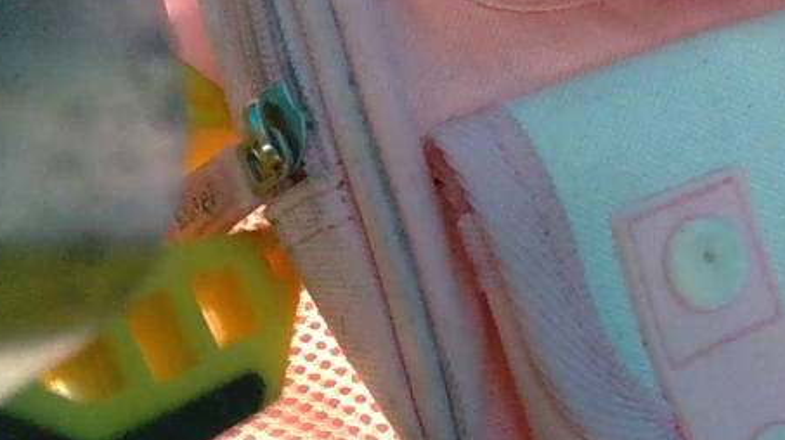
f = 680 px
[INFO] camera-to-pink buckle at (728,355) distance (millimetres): 100
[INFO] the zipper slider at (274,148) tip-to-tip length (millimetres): 14
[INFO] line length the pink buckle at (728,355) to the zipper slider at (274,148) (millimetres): 72
